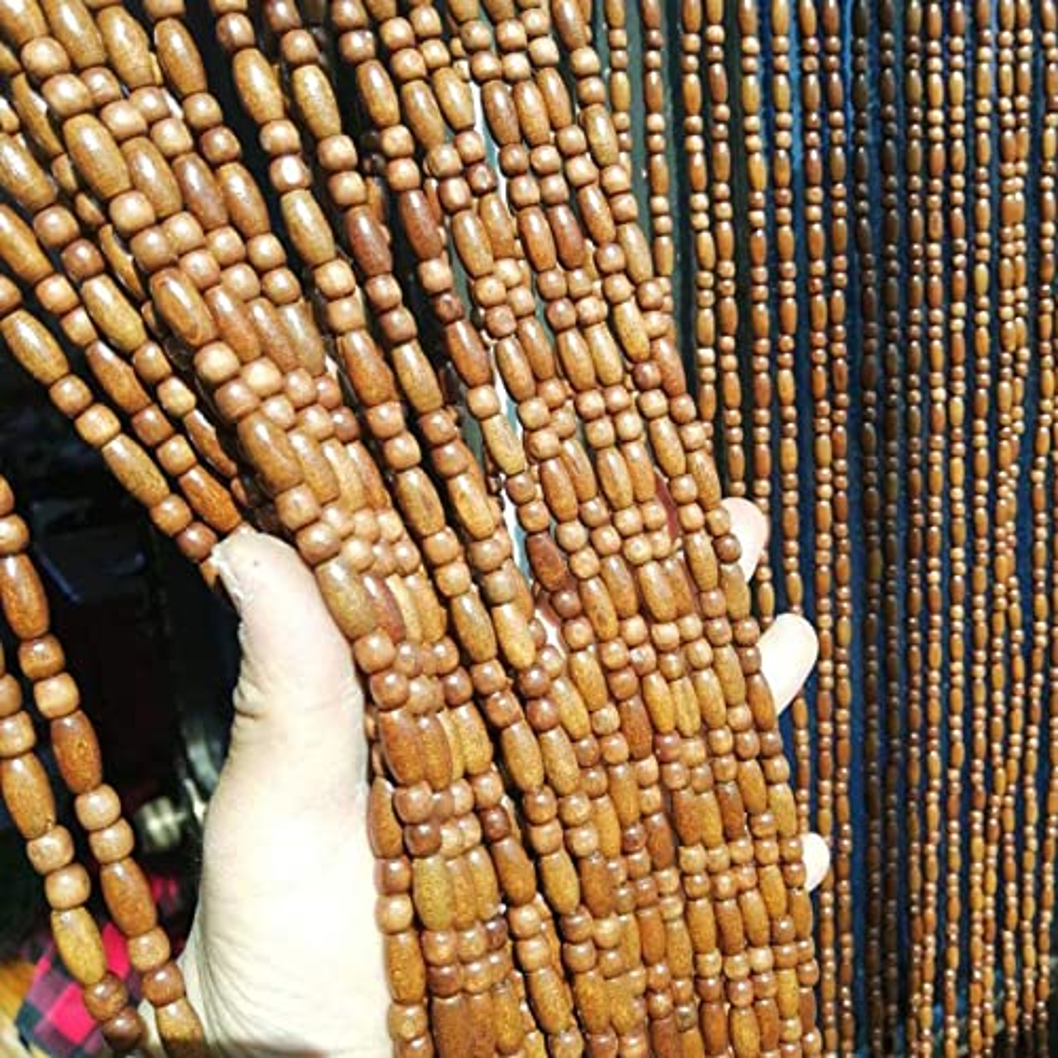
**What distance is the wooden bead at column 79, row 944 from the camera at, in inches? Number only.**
13.5

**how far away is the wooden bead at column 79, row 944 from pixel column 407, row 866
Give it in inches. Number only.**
2.6

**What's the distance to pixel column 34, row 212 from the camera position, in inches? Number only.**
13.2

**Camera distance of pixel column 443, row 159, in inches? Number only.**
14.6

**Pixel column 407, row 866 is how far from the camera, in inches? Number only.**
14.1

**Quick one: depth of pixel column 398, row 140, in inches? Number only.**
14.3

